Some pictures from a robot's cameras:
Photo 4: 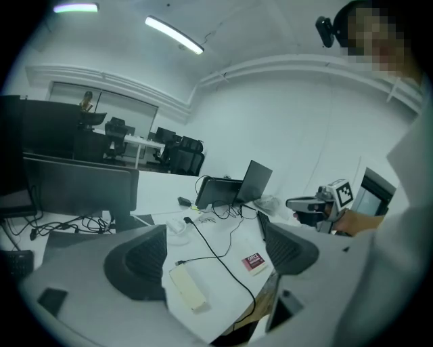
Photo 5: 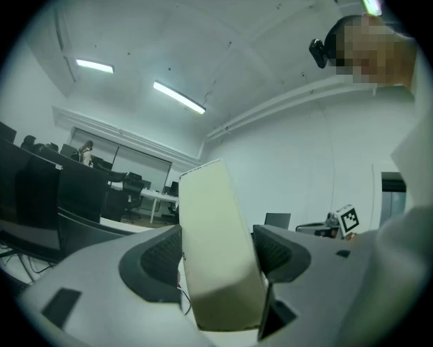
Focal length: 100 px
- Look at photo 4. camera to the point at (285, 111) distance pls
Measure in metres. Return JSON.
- {"answer_m": 1.26}
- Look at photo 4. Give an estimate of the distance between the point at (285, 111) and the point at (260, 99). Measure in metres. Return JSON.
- {"answer_m": 0.55}
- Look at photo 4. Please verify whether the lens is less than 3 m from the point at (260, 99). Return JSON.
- {"answer": true}
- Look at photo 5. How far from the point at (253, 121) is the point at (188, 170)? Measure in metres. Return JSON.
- {"answer_m": 2.57}
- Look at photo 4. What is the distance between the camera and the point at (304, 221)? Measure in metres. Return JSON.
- {"answer_m": 0.25}
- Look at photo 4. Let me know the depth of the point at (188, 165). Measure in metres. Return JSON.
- {"answer_m": 1.40}
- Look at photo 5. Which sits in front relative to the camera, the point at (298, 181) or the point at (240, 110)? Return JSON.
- {"answer": "point at (298, 181)"}
